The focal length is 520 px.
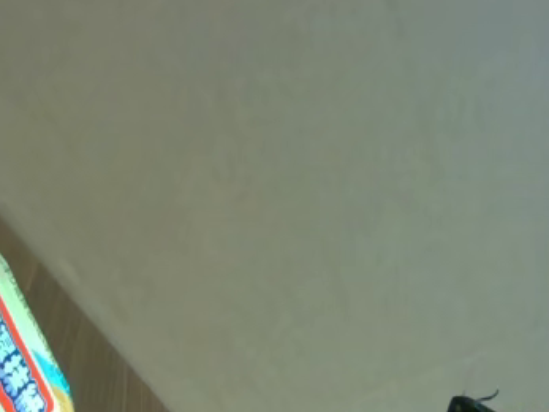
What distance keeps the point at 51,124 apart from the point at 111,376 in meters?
0.199

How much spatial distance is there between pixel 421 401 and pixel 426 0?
356mm

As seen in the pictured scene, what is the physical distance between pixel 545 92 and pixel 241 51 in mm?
194

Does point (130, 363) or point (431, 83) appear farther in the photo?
point (130, 363)

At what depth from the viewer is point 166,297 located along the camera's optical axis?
0.387 metres

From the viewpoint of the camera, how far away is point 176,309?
39.5 centimetres

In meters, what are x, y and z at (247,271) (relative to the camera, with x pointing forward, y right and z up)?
(0.386, -0.021, -0.050)

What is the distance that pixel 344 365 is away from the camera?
1.489 feet

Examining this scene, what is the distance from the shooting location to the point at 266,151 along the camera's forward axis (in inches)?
13.28

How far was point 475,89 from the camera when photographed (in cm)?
33.9

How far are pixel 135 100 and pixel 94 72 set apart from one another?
0.029 m

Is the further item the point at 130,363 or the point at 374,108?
the point at 130,363

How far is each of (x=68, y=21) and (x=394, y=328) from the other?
1.105 feet

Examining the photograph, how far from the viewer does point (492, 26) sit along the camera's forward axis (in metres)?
0.320

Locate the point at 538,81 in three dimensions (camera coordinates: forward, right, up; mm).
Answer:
(344, 161, 76)

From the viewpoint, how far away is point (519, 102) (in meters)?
0.349

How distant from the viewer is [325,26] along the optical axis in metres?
0.303

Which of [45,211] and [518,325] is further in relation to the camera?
[518,325]

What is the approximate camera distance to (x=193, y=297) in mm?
391

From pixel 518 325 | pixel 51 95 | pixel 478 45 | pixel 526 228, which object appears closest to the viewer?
pixel 51 95

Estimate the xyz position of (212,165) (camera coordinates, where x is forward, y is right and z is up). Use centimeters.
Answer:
(33.7, -4.1, 2.6)

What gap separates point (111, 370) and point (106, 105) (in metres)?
0.209

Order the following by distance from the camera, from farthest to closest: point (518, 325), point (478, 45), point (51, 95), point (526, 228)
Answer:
point (518, 325)
point (526, 228)
point (478, 45)
point (51, 95)
